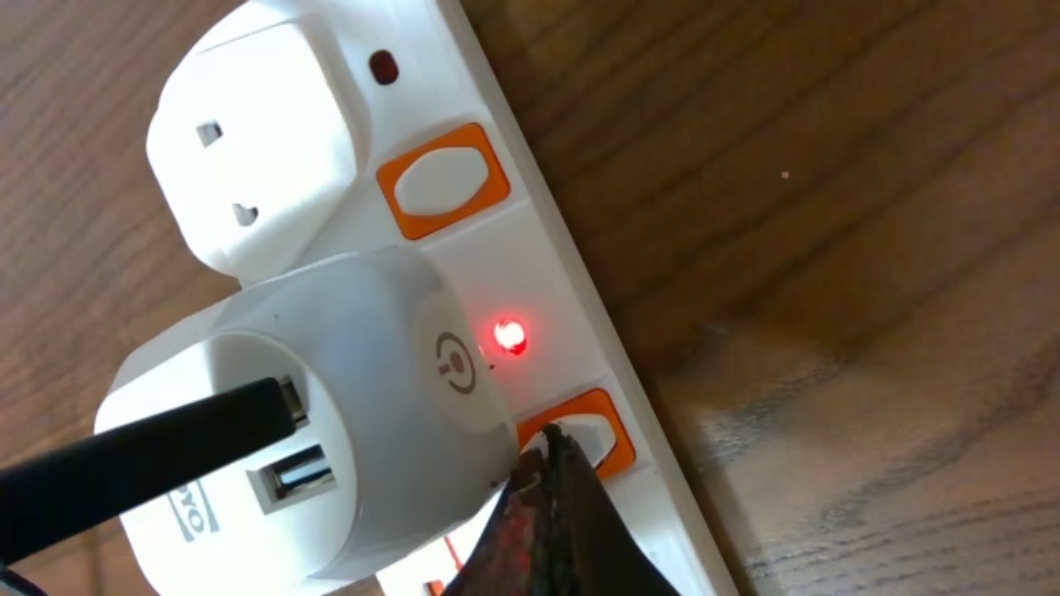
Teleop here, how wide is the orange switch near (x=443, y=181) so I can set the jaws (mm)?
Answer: 16 mm
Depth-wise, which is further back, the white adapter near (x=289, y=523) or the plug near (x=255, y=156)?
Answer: the plug
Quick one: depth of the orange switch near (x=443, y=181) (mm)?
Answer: 103 mm
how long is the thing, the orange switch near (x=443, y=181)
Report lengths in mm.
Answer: 23 mm
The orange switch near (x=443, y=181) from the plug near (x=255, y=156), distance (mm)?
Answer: 39 mm
